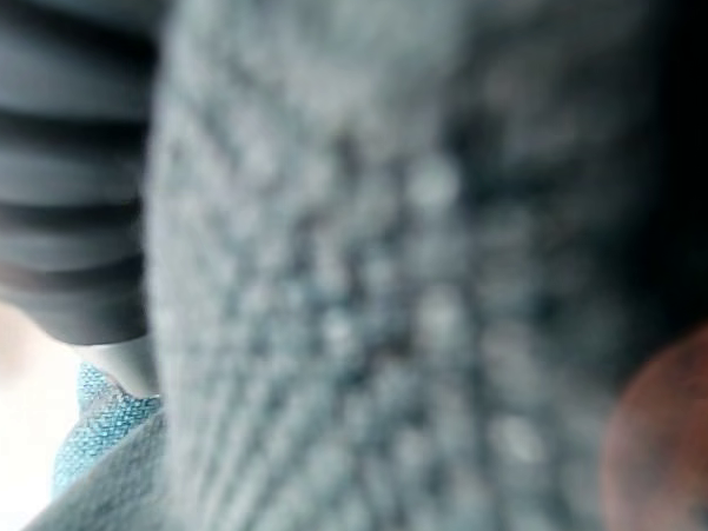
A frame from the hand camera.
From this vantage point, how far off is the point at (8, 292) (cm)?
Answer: around 6.2 centimetres
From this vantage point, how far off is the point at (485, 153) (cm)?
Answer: around 5.3 centimetres
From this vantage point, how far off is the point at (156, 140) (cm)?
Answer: around 5.2 centimetres
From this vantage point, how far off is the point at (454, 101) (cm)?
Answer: around 5.3 centimetres
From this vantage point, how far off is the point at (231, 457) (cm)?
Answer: around 5.4 centimetres
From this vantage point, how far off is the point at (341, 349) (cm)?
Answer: around 6.0 centimetres
